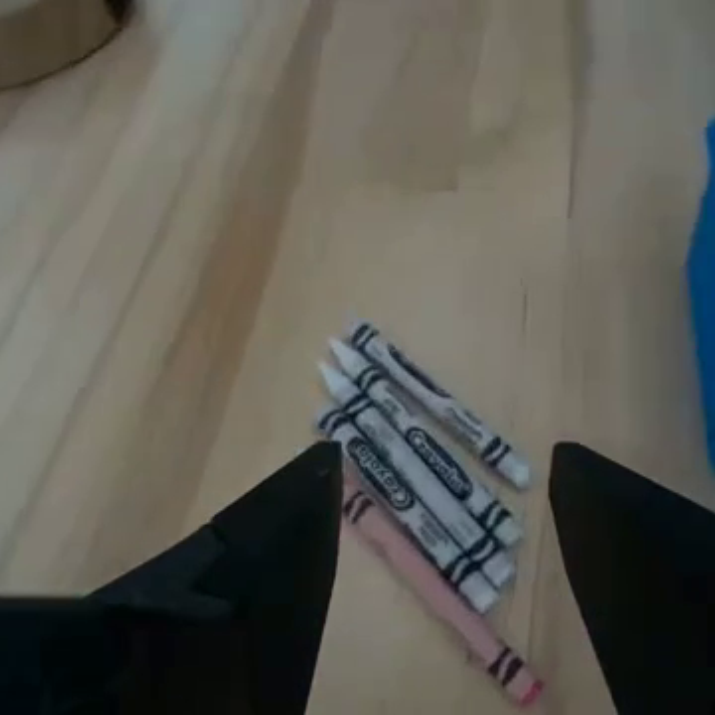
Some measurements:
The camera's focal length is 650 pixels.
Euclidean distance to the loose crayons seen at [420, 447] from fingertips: 9.5 cm
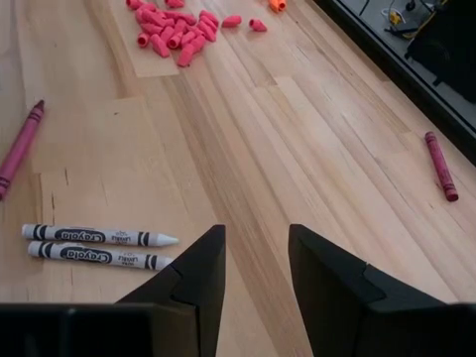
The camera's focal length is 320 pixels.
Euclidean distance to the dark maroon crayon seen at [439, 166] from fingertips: 27.3 cm
